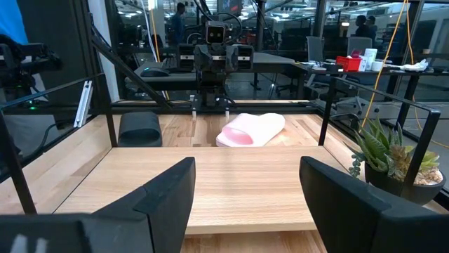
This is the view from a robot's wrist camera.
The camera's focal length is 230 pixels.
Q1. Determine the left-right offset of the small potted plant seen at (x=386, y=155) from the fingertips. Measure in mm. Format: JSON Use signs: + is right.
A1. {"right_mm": 219}

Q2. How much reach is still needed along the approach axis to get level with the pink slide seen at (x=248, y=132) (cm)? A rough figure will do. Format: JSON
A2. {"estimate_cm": 38}

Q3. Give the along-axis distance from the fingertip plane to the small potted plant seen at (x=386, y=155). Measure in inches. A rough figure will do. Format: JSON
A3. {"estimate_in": 8}

